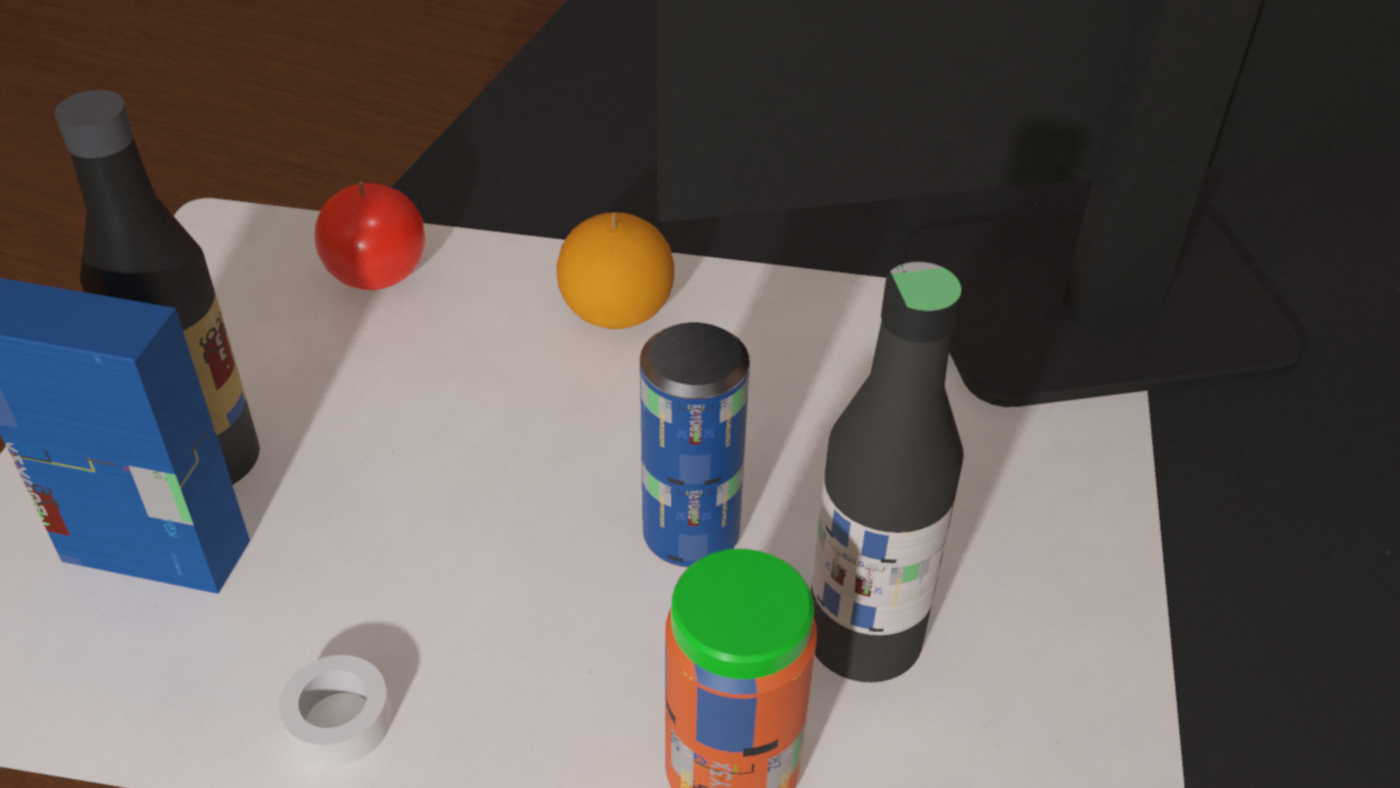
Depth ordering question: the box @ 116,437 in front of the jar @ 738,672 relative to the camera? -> No.
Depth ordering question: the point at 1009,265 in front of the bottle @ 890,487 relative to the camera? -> No.
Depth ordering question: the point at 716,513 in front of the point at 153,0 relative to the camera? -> Yes.
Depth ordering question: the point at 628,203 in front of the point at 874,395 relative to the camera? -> No.
